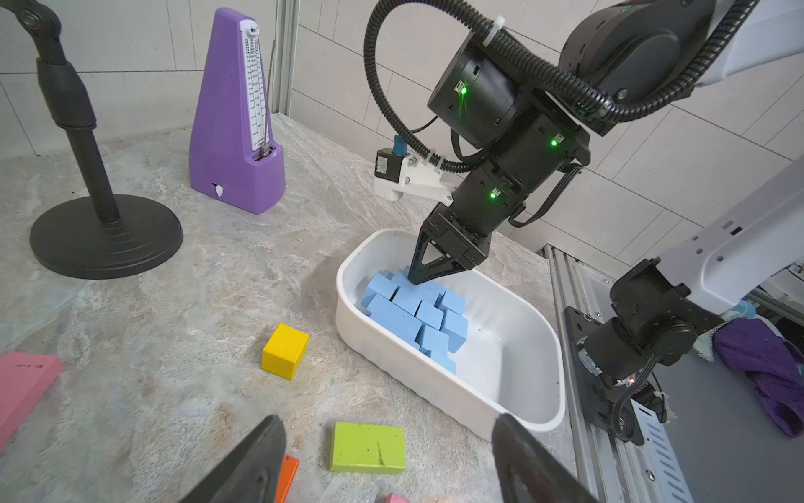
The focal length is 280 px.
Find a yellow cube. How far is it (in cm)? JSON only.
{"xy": [285, 350], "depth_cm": 23.7}
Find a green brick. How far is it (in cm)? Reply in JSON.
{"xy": [367, 449], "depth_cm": 21.9}
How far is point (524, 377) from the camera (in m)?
0.310
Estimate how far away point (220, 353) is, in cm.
24.6
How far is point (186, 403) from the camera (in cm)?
21.4
